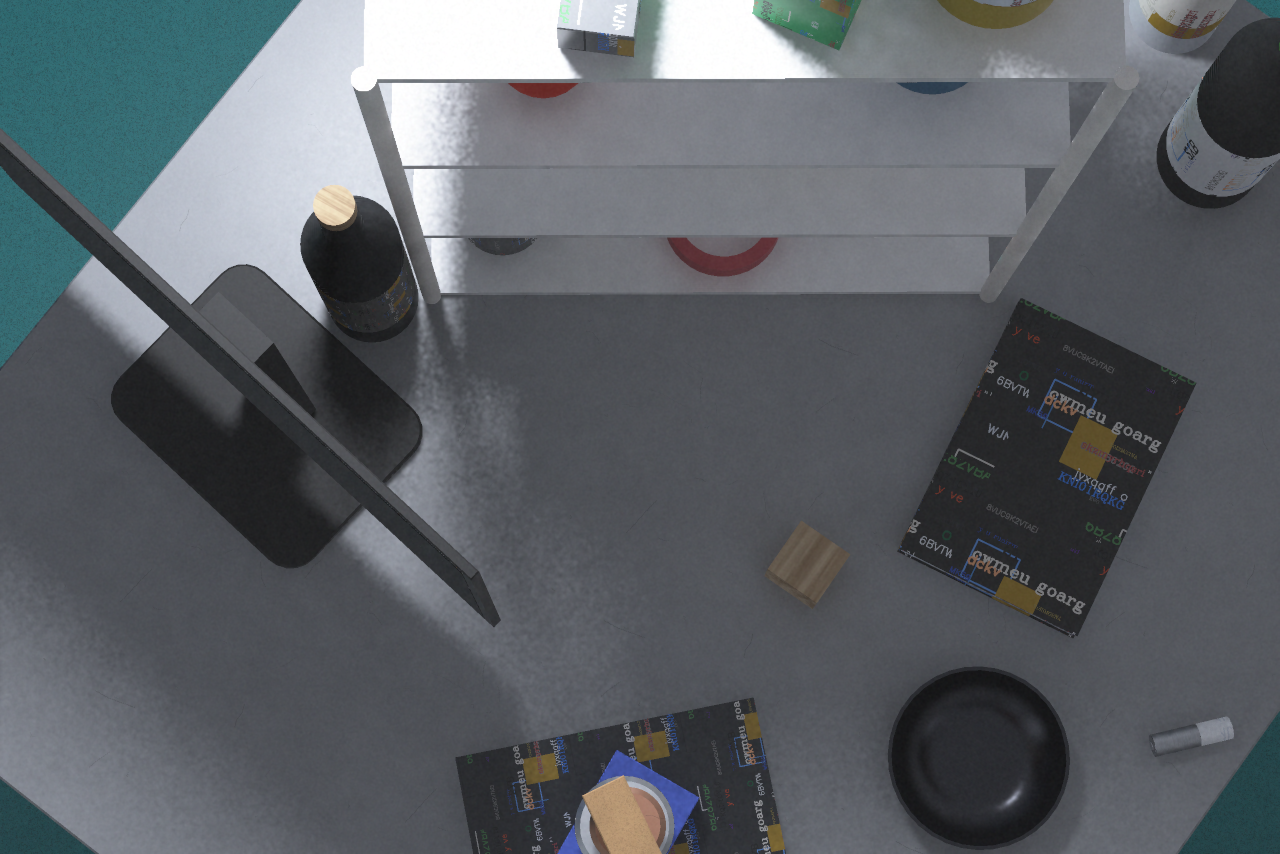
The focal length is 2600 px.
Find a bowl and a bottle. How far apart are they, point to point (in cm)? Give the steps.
Bowl: at (978, 758), depth ~ 209.0 cm
Bottle: at (359, 265), depth ~ 193.9 cm
Offset across the image ~ 61.9 cm
Depth offset = 209.0 - 193.9 = 15.1 cm
Distance = sqrt(offset across the image**2 + depth offset**2) = sqrt(61.9**2 + 15.1**2) = 63.7 cm
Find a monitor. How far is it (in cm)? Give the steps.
Location: (237, 432)
Edges: (167, 464), (307, 312)
Apparent span = sqrt((307 - 167)**2 + (464 - 312)**2) = 207 px
Physical span ~ 16.9 cm
Distance = focal length * physical span / apparent span = 2600 * 16.9 / 207 = 212.3 cm
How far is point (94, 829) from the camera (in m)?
2.077
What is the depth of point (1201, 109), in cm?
201.7
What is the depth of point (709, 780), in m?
2.076
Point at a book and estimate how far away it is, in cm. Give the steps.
Location: (1047, 468)
Edges: (986, 595), (1109, 341)
Apparent span = sqrt((1109 - 986)**2 + (595 - 341)**2) = 282 px
Physical span ~ 23.4 cm
Distance = focal length * physical span / apparent span = 2600 * 23.4 / 282 = 215.7 cm
